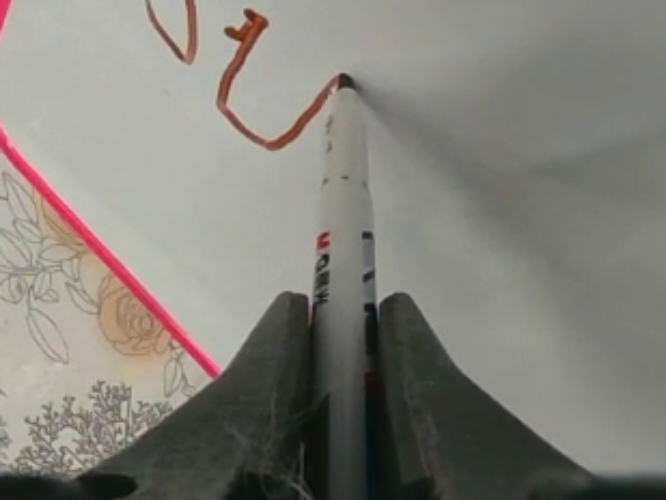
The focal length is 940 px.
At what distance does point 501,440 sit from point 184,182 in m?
0.161

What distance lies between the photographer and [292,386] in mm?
105

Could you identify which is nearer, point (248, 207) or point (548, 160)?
point (548, 160)

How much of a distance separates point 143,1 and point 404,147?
6.9 centimetres

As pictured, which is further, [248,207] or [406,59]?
[248,207]

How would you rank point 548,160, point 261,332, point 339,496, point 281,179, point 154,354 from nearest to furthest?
1. point 339,496
2. point 261,332
3. point 548,160
4. point 281,179
5. point 154,354

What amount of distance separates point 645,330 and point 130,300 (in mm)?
176

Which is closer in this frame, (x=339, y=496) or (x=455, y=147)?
(x=339, y=496)

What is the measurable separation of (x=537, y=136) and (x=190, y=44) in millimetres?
82

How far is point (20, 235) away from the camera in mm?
302

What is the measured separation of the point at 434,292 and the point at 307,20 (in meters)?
0.066

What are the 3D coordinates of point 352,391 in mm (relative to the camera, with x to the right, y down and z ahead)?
(3, 18, 120)

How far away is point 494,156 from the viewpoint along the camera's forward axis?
0.176m

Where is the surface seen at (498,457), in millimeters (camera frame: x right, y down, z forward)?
(15, 18, 83)

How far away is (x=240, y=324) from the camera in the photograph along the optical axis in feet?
0.832

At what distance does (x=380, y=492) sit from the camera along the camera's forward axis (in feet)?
0.341

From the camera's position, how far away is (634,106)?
154mm

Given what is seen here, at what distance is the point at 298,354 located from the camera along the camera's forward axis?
4.59 inches

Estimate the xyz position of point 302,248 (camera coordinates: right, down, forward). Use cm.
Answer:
(-0.7, 0.0, 22.2)

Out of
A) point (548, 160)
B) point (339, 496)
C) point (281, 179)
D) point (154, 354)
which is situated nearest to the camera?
point (339, 496)

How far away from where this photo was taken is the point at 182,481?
0.253 feet

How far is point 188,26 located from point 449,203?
0.069 meters

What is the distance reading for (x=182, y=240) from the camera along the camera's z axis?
251 millimetres
